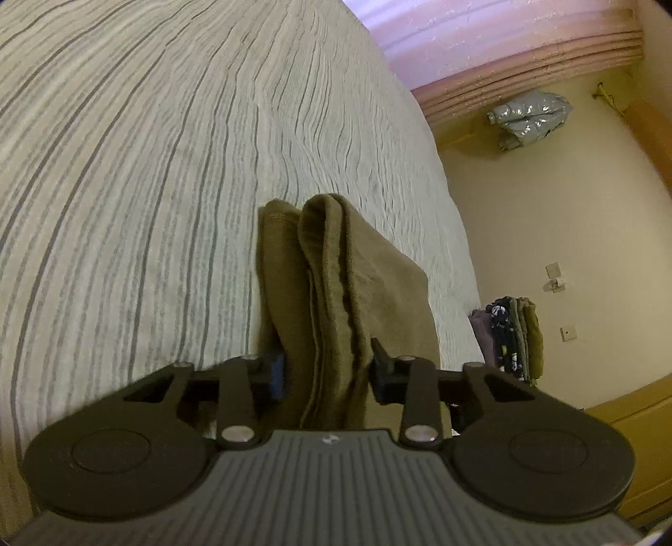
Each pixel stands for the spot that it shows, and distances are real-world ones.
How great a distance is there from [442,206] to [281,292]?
2.728 ft

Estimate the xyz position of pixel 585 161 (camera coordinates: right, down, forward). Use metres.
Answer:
(1.811, -0.749, 1.574)

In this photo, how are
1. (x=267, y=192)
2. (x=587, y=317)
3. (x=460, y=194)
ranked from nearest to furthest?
(x=267, y=192) < (x=587, y=317) < (x=460, y=194)

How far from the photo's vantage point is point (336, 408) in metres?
0.111

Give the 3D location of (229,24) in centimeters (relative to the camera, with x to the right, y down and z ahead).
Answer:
(-8.9, -20.7, 19.6)

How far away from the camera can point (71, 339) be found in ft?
0.207

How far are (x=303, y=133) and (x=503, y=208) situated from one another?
206.3 cm

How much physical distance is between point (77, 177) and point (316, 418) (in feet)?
0.414

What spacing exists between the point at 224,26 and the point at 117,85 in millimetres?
155

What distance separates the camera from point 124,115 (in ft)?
0.318

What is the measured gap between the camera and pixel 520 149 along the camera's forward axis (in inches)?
75.52

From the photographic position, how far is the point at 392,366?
0.335ft

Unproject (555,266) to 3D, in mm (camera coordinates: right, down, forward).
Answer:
(1396, 3, 1588)

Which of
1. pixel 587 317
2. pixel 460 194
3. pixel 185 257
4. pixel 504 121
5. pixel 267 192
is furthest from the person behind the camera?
pixel 460 194

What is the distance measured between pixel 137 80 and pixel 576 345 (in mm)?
2048

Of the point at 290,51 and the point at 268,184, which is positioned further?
the point at 290,51

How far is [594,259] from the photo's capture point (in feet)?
4.696

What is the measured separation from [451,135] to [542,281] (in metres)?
1.239

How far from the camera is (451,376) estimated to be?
8.8 centimetres

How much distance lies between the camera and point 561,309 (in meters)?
1.485

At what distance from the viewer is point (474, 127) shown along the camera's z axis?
1979 mm

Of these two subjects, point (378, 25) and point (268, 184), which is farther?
point (378, 25)

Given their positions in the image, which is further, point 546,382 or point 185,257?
point 546,382
